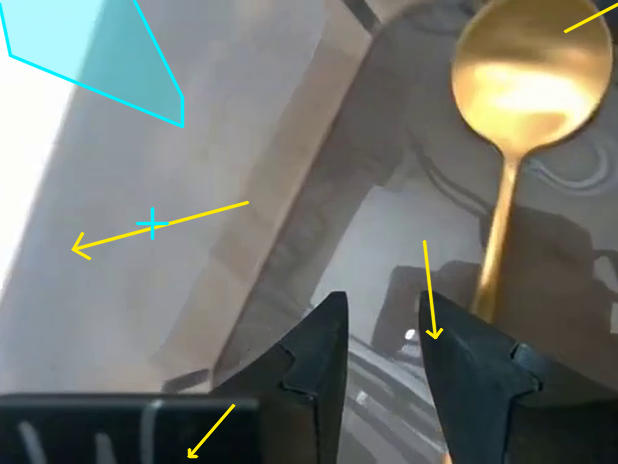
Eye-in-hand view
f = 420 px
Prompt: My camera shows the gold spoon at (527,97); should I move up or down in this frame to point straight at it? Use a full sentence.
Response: Judging by the wrist camera, the tool tip reaches alignment with the gold spoon at (527,97) by moving up.

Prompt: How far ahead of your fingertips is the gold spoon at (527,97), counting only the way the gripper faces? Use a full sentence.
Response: The along-axis distance from the fingertips to the gold spoon at (527,97) works out to 2.4 centimeters.

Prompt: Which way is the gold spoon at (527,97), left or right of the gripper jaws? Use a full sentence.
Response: To center on the gold spoon at (527,97), the arm must translate right.

